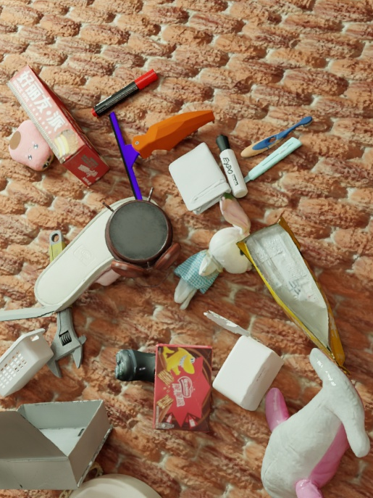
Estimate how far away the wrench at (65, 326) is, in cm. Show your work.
Edges: (60, 231), (58, 377)
Real size across the view: about 26.6 cm
Apparent size = sqrt((60 - 58)^2 + (377 - 231)^2) = 146 px
Focal length: about 660 px
Depth = focal length * real size / apparent size = 660 * 26.6 / 146 = 120.2 cm
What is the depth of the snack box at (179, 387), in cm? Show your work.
Edges: (182, 345), (182, 430)
Real size across the view: about 13.5 cm
Apparent size = 430 - 345 = 85 px
Depth = focal length * real size / apparent size = 660 * 13.5 / 85 = 104.8 cm
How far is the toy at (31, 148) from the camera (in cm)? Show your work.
Edges: (16, 128), (45, 169)
Real size across the view: about 9.9 cm
Apparent size = sqrt((45 - 16)^2 + (169 - 128)^2) = 50 px
Depth = focal length * real size / apparent size = 660 * 9.9 / 50 = 130.7 cm
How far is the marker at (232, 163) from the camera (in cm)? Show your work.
Edges: (219, 134), (242, 197)
Real size across the view: about 11.6 cm
Apparent size = sqrt((242 - 219)^2 + (197 - 134)^2) = 67 px
Depth = focal length * real size / apparent size = 660 * 11.6 / 67 = 114.3 cm
